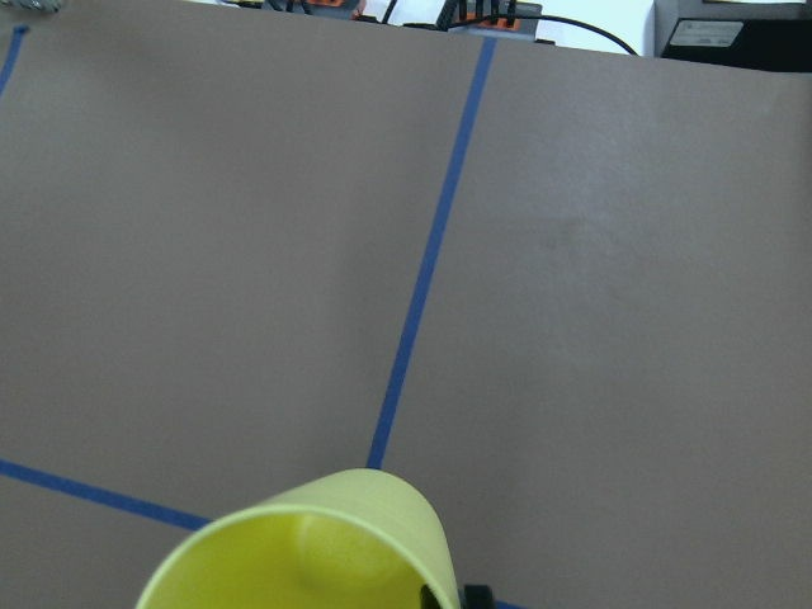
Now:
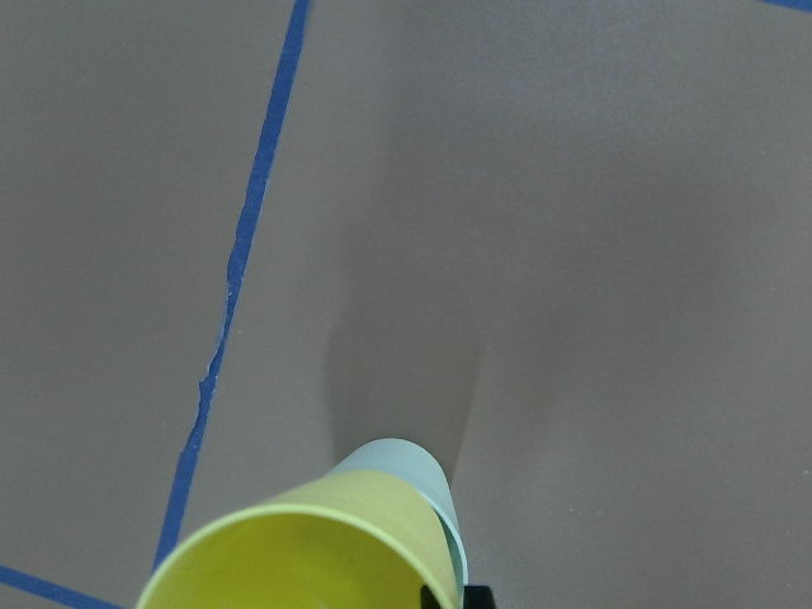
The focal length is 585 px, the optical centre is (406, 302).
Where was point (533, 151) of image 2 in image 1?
out of view
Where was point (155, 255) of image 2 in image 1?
out of view
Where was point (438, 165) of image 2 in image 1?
out of view
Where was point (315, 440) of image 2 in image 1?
out of view
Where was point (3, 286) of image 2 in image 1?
out of view
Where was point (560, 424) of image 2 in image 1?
out of view
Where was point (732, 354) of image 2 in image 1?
out of view
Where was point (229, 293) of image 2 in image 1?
out of view
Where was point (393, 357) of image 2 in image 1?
out of view
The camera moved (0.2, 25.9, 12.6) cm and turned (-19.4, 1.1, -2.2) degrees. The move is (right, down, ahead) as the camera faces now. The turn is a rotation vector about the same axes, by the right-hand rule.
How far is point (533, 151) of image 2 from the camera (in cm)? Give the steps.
Same point in image 1: out of view, so can't triangulate
Estimated depth ~ 28.5 cm
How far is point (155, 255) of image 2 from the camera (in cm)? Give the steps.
Same point in image 1: out of view, so can't triangulate
Estimated depth ~ 30.8 cm
